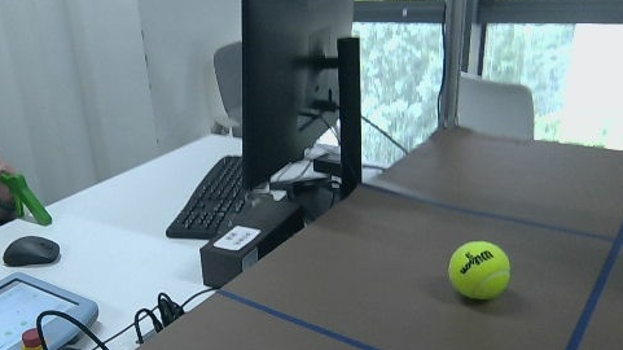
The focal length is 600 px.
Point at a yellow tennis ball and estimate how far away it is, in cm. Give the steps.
Position in the image: (478, 265)
Endpoints: (479, 241), (479, 298)
Apparent span = 298 - 241 = 57 px
Actual span ≈ 6.7 cm
Distance = focal length × actual span / apparent span = 600 × 6.7 / 57 = 70.5 cm
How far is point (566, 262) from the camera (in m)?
0.79
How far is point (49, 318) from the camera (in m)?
0.90
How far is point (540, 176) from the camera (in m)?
1.05
